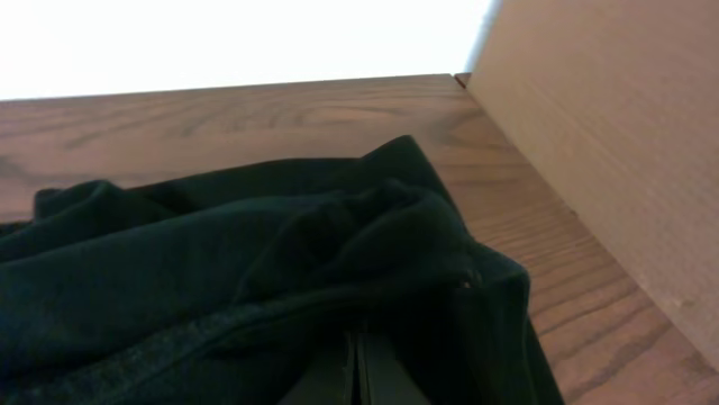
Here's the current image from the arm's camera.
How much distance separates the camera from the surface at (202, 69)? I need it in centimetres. 30.4 centimetres
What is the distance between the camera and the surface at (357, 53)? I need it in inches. 13.6 inches
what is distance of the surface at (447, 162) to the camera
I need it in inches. 11.8 inches
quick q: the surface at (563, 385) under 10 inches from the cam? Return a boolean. true
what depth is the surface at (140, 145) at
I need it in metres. 0.260 metres
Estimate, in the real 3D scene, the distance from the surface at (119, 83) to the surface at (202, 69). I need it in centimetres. 6.4 centimetres
